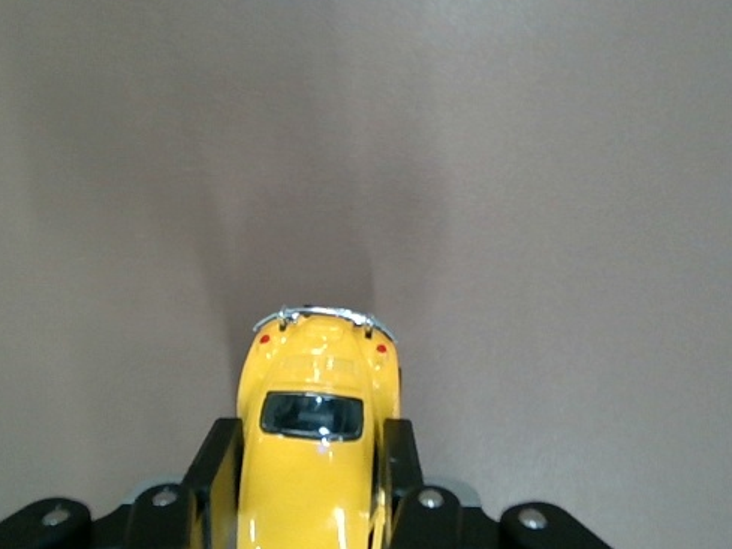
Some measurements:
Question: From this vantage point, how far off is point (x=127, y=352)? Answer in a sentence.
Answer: The camera is 8.4 in from point (x=127, y=352).

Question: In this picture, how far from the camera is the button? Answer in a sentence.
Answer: I can't answer that: there isn't a button in the photo.

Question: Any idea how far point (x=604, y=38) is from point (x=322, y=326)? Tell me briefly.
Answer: Estimated: 5.3 in.

